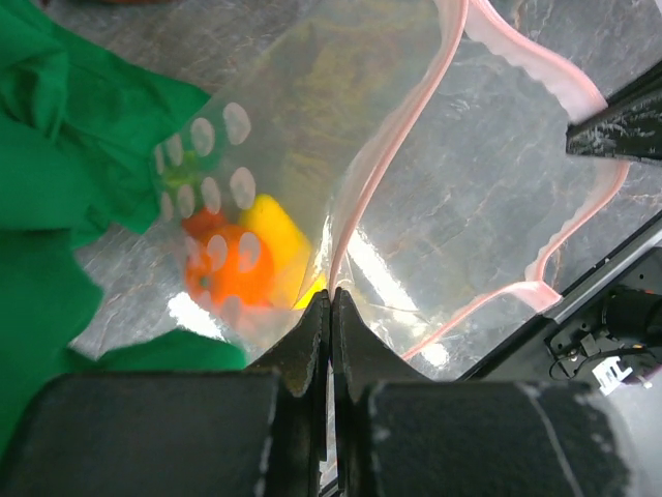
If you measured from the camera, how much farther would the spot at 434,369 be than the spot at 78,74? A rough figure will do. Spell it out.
One hundred four millimetres.

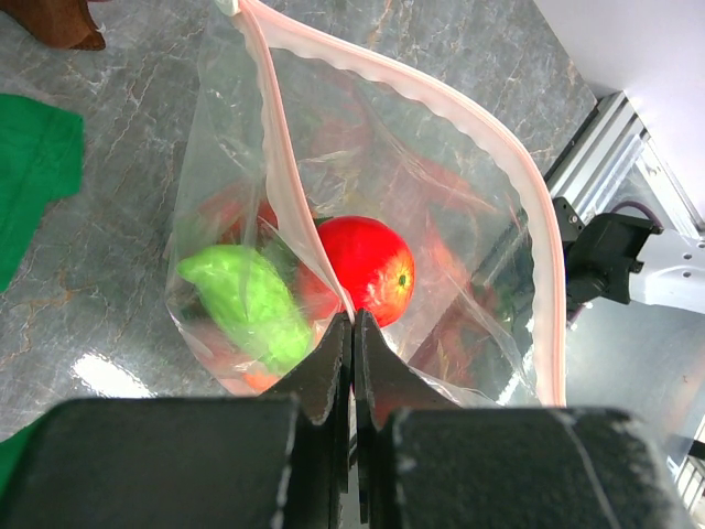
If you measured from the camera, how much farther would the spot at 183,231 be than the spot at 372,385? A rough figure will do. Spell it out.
Three hundred millimetres.

